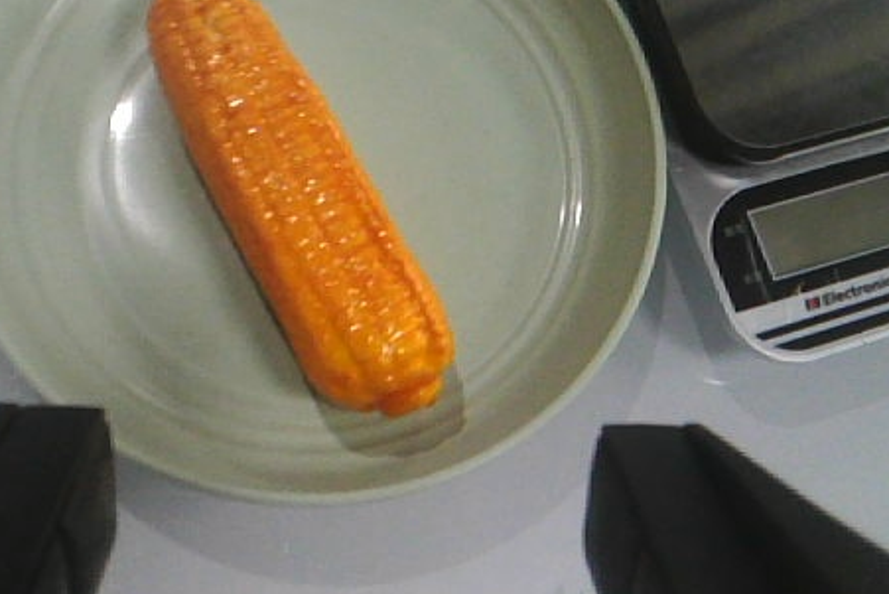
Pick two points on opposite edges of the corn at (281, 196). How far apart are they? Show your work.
Actual span ≈ 3.9 cm
Opposite edges: (226, 226), (355, 158)
Span in the image = √((355 - 226)² + (226 - 158)²) = 146 px
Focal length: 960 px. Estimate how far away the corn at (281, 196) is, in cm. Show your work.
Depth = focal length × actual span / span in the image = 960 × 3.9 / 146 = 25.6 cm
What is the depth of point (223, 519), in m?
0.263
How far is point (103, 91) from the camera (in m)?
0.284
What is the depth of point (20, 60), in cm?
27.4
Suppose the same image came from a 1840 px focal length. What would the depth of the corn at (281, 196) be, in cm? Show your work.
Depth = focal length × actual span / span in the image = 1840 × 3.9 / 146 = 49.2 cm
